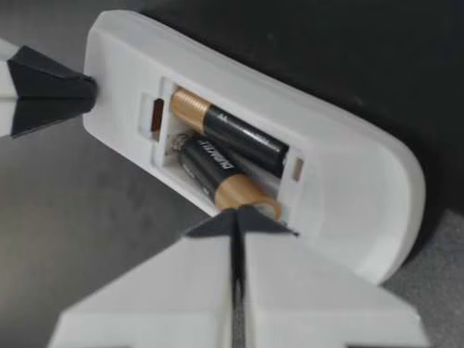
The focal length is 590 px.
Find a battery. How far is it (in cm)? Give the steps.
Location: (206, 162)
Edges: (208, 197), (238, 166)
Span in pixels = sqrt((238 - 208)^2 + (197 - 166)^2) = 43 px
Real span: about 1.4 cm
Depth = focal length * real span / span in pixels = 590 * 1.4 / 43 = 19.2 cm
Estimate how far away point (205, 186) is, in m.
0.186
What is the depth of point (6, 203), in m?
0.366
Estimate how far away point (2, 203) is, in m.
0.372
